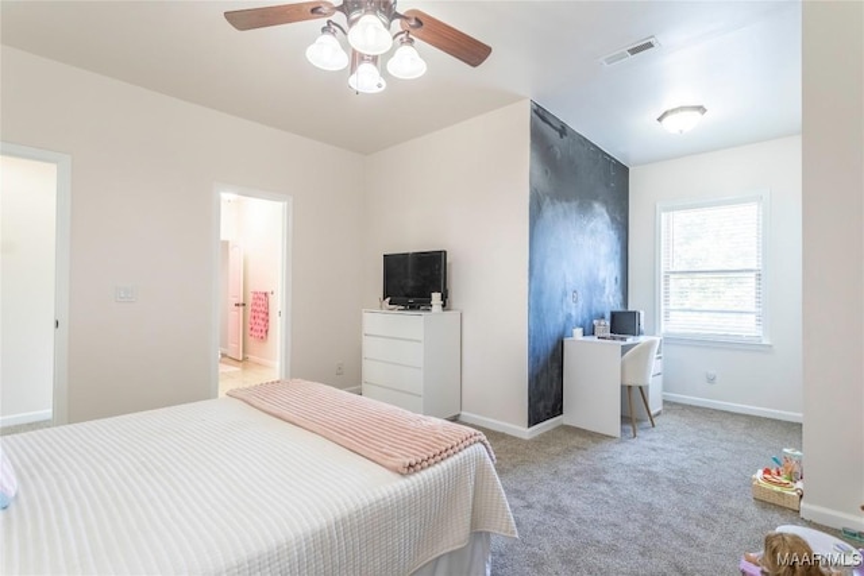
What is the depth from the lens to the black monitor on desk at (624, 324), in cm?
391.8
